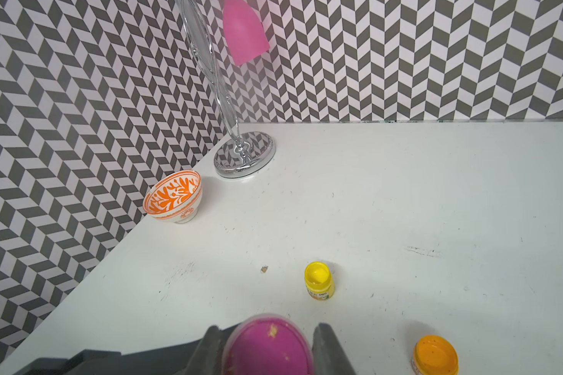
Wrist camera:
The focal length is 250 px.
Q: Which way and how far, horizontally and vertically, to line the fingers up with the magenta lid (centimeters)? Use a full sentence.
A: The gripper is lined up with the magenta lid once it moves 0.3 cm right and 1.2 cm down.
Q: Sideways, where's the yellow paint jar compared to the fingertips (centimeters)? Use a full sentence.
A: For the fingers to line up with the yellow paint jar, the hand should shift 7.2 cm right.
Q: if the hand moves 32 cm straight ahead, does it still fall short of the yellow paint jar
(yes/no)
A: no
